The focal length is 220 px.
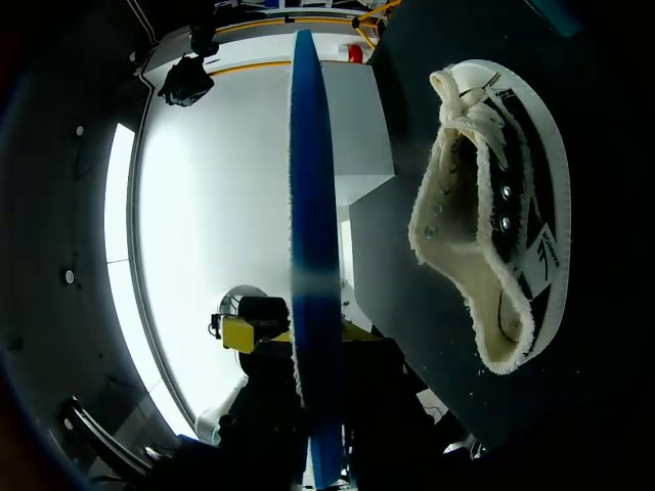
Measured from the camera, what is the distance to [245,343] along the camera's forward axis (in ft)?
0.461

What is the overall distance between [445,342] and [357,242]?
0.474 m

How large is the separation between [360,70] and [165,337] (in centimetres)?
240.1

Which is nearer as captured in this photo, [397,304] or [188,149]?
[397,304]

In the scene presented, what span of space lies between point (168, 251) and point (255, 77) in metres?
1.682

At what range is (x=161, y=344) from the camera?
4.900 feet

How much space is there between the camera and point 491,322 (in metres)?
0.140

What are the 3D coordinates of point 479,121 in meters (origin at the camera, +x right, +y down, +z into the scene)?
(0.089, -0.072, 0.090)

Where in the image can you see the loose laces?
(455, 102)

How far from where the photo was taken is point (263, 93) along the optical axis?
1.437 metres

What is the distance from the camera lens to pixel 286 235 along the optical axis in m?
1.562

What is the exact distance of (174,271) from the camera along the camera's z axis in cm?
147.0

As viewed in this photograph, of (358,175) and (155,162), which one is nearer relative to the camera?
(358,175)

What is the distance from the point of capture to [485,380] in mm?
158

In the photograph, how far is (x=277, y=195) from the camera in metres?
1.532

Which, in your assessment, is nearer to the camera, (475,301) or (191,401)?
(475,301)

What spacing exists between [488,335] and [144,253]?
7.274 ft

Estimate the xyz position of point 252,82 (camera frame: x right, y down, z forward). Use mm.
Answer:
(-668, -1397, 1410)
